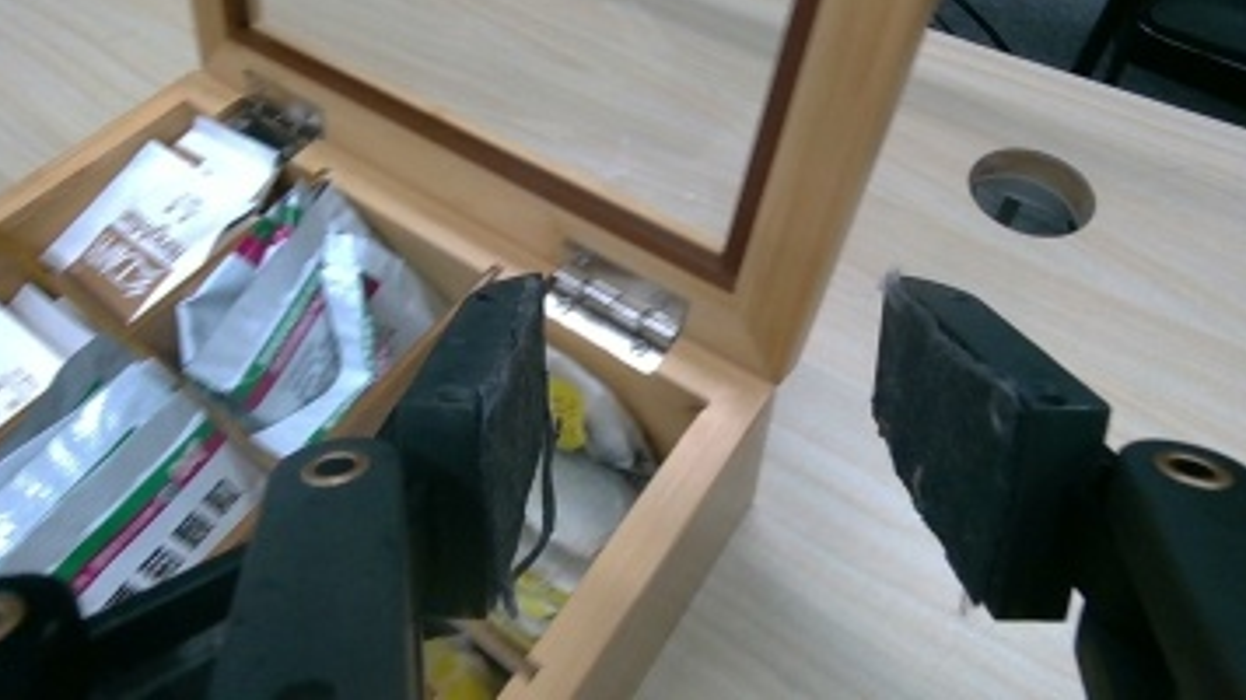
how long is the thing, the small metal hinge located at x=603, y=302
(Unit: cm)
3.6
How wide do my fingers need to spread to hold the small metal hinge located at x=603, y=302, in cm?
1.9
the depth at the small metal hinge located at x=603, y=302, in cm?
19.6
